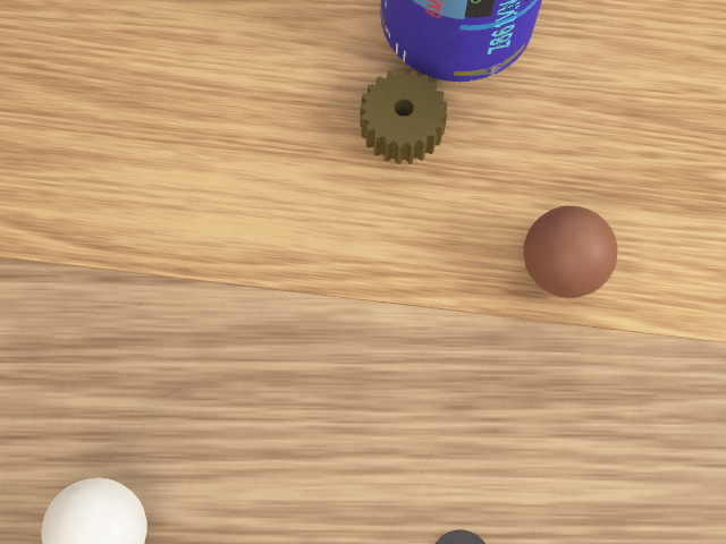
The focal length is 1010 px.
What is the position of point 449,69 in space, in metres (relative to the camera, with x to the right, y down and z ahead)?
(0.040, -0.094, 0.468)

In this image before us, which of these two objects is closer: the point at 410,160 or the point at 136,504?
the point at 136,504

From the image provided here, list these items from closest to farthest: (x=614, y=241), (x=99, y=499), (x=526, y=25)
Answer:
(x=99, y=499) < (x=614, y=241) < (x=526, y=25)

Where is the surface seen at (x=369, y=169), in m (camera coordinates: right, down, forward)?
(0.003, -0.048, 0.468)

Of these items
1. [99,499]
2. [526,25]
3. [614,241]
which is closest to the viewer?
[99,499]

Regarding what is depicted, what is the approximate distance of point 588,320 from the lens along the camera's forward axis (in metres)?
0.444

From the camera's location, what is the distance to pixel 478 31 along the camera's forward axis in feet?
1.436

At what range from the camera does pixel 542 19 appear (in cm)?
49.6

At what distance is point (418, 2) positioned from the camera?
431mm

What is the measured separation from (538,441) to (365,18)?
8.68 inches

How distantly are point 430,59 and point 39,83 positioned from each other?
0.187 metres

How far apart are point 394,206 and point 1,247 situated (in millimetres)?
178

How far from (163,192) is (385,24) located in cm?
13.1

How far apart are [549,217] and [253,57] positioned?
0.167 metres

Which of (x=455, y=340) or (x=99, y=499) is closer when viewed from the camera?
(x=99, y=499)

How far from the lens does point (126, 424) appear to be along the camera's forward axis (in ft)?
1.406

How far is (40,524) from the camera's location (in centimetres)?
41.4

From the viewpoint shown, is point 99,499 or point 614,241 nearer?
point 99,499

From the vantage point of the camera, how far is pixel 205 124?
0.475m

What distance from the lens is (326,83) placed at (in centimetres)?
48.3

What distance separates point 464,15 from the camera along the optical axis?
426 mm

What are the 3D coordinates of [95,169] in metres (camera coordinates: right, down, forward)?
(-0.124, -0.048, 0.467)
